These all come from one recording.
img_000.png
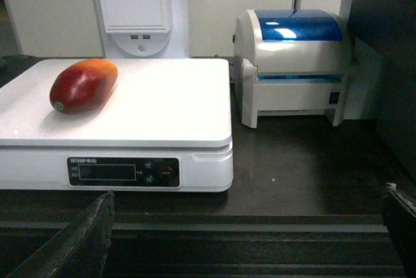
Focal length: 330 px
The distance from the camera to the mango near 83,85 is 39.6 cm.
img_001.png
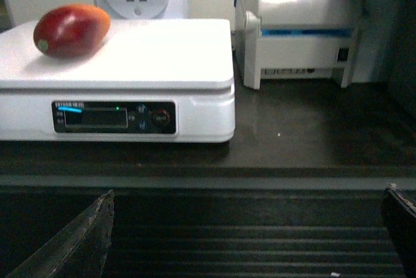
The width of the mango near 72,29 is 8.8 cm.
